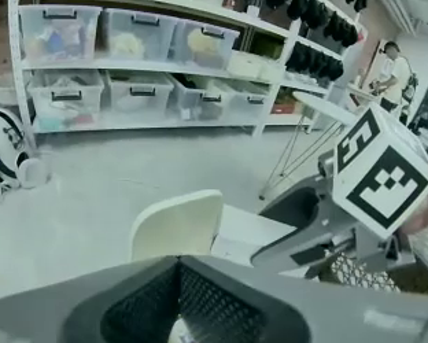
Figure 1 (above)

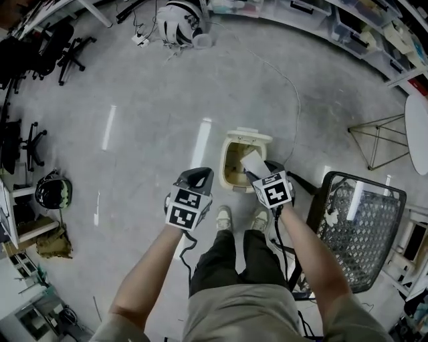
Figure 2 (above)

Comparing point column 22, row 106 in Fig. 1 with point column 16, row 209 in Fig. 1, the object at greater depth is point column 22, row 106 in Fig. 1.
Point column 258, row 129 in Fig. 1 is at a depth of 207 centimeters.
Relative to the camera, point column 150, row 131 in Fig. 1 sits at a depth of 165 centimeters.
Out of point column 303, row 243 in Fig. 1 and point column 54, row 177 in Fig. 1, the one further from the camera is point column 54, row 177 in Fig. 1.
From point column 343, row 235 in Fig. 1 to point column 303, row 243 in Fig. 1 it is 4 centimeters.
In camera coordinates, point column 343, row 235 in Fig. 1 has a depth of 19 centimeters.
